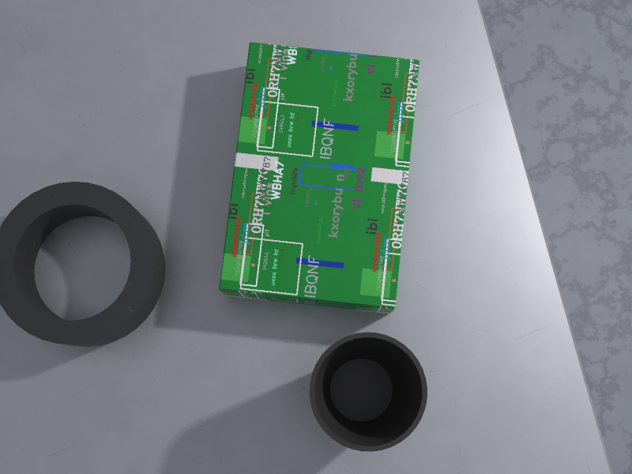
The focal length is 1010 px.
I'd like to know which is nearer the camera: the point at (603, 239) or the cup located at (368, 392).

The cup located at (368, 392)

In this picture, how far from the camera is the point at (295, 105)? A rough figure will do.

672 mm

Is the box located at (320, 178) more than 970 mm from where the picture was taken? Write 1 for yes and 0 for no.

0

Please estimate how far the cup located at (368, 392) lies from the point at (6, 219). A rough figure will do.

267 mm

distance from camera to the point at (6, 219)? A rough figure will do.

663 mm

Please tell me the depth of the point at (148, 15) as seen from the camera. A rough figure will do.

732 mm

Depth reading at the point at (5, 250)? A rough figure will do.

660 mm

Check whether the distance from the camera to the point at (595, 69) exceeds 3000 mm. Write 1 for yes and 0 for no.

0

